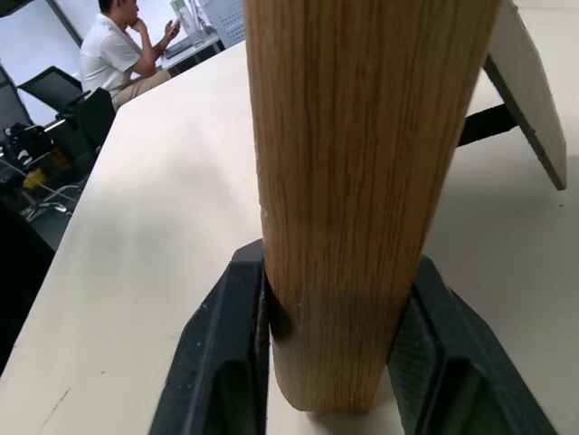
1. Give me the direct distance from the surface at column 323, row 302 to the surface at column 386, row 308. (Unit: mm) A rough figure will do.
12mm
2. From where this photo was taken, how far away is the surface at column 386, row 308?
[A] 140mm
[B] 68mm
[B] 68mm
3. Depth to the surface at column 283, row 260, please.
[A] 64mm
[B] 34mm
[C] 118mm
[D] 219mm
[A] 64mm
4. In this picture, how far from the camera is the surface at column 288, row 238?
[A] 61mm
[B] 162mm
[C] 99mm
[A] 61mm
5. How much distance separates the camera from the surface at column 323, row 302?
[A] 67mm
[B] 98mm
[A] 67mm
